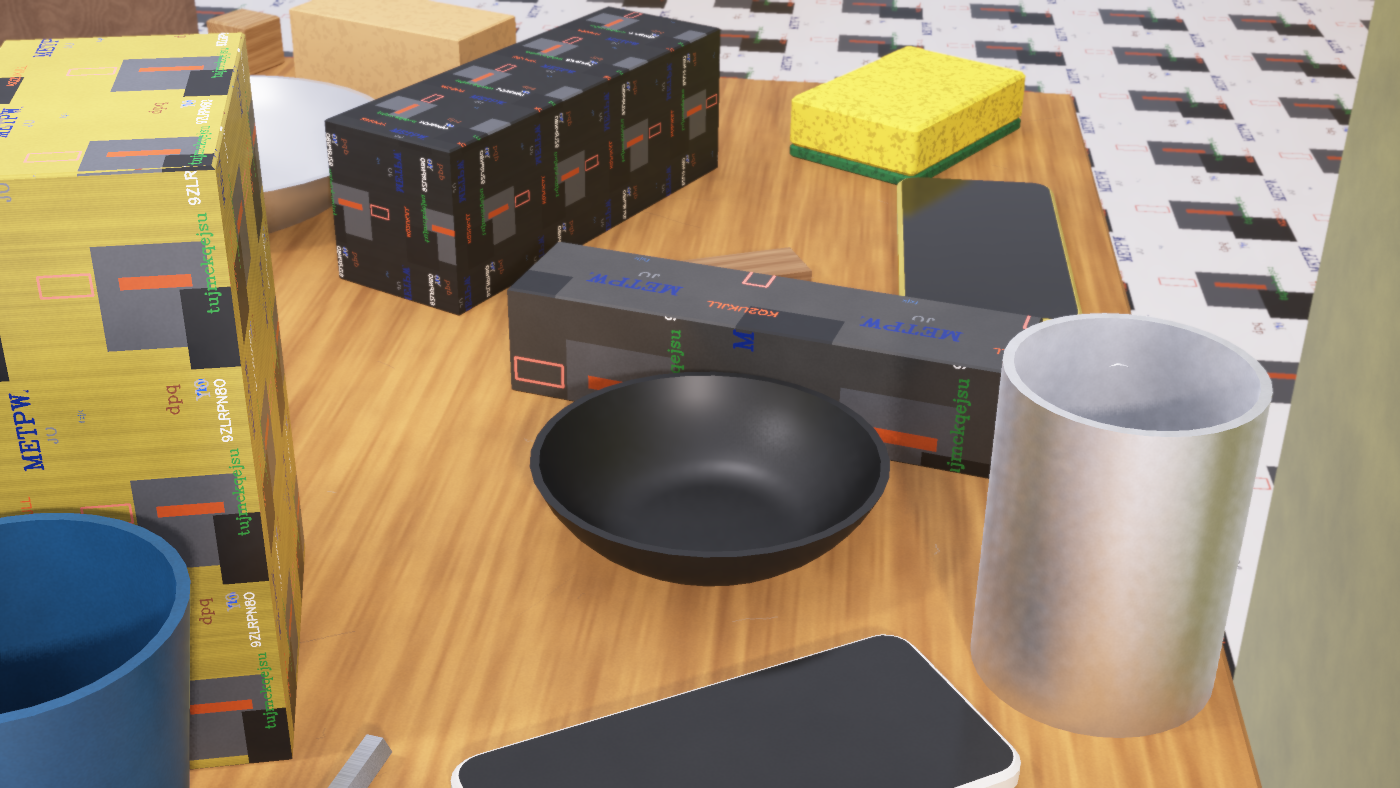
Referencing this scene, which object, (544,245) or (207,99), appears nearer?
(207,99)

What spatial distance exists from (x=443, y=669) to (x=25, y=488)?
137mm

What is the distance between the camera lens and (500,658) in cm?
49.9

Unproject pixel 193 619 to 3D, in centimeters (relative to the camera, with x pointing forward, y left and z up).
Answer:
(43.2, 12.9, -5.8)

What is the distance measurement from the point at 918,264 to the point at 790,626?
260 mm

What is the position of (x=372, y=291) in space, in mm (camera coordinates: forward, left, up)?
(719, 139, 44)

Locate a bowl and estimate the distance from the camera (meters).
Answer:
(709, 475), 0.584 meters

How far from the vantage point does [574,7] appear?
3.37m

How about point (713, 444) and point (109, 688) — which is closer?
point (109, 688)

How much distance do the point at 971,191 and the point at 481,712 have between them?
424 mm

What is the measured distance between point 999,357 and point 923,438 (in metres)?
0.04

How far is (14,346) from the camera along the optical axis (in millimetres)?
389

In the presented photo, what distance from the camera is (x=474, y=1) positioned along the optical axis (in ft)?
11.14

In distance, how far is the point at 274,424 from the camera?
473mm

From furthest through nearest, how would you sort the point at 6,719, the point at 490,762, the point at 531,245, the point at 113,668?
1. the point at 531,245
2. the point at 490,762
3. the point at 113,668
4. the point at 6,719

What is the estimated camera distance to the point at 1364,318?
2.997 feet

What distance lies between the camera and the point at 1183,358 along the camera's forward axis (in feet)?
1.58

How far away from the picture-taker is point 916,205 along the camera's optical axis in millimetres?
790
